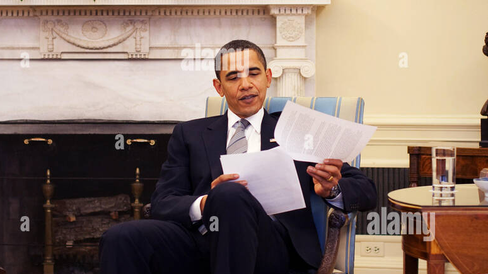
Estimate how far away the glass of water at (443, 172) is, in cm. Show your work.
Endpoints: (443, 147), (443, 202)
Real size ≈ 18.2 cm
Size in pixels = 202 - 147 = 55 px
Focal length ≈ 750 px
Depth = focal length · real size / size in pixels = 750 · 18.2 / 55 = 248.2 cm
